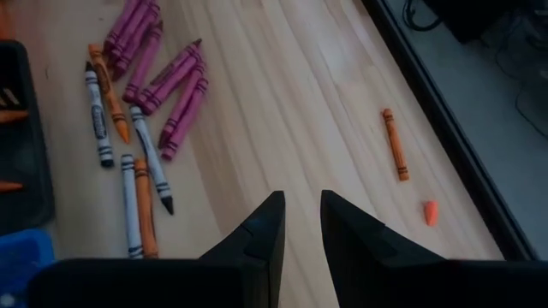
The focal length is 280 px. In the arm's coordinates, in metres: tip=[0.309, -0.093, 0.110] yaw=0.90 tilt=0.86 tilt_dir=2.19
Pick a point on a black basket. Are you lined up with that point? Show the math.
Black basket: pixel (26, 204)
Going straight down, the gripper lands at: (242, 245)
Error right in the picture ≈ -0.142 m
Error up in the picture ≈ 0.018 m
Picture right, in the arm's axes = (cos(yaw), sin(yaw)) = (cos(0.90), sin(0.90)) = (0.622, 0.783)
Picture up, in the arm's axes = (-sin(yaw), cos(yaw)) = (-0.783, 0.622)
Move = error right × picture right + error up × picture up = -0.142 × (0.622, 0.783) + 0.018 × (-0.783, 0.622) = (-0.102, -0.100) m
Target = tip + move = (0.309, -0.093) + (-0.102, -0.100) = (0.207, -0.193) m
Length of the move = √((-0.102)² + (-0.100)²) = 0.143 m
Lined up (within 0.02 m)? 0.143 ≥ 0.02, so no
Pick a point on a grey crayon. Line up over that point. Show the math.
Grey crayon: pixel (155, 167)
Going straight down, the gripper lands at: (242, 245)
Error right in the picture ≈ -0.071 m
Error up in the picture ≈ 0.051 m
Picture right, in the arm's axes = (cos(yaw), sin(yaw)) = (cos(0.90), sin(0.90)) = (0.622, 0.783)
Picture up, in the arm's axes = (-sin(yaw), cos(yaw)) = (-0.783, 0.622)
Move = error right × picture right + error up × picture up = -0.071 × (0.622, 0.783) + 0.051 × (-0.783, 0.622) = (-0.084, -0.024) m
Target = tip + move = (0.309, -0.093) + (-0.084, -0.024) = (0.225, -0.117) m
Length of the move = √((-0.084)² + (-0.024)²) = 0.087 m
Lined up before the move (within 0.02 m)? 0.087 ≥ 0.02, so no
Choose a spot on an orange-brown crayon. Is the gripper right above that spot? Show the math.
Orange-brown crayon: pixel (94, 48)
Going straight down, the gripper lands at: (242, 245)
Error right in the picture ≈ -0.134 m
Error up in the picture ≈ 0.145 m
Picture right, in the arm's axes = (cos(yaw), sin(yaw)) = (cos(0.90), sin(0.90)) = (0.622, 0.783)
Picture up, in the arm's axes = (-sin(yaw), cos(yaw)) = (-0.783, 0.622)
Move = error right × picture right + error up × picture up = -0.134 × (0.622, 0.783) + 0.145 × (-0.783, 0.622) = (-0.197, -0.015) m
Target = tip + move = (0.309, -0.093) + (-0.197, -0.015) = (0.112, -0.108) m
Length of the move = √((-0.197)² + (-0.015)²) = 0.198 m
Lined up (within 0.02 m)? 0.198 ≥ 0.02, so no
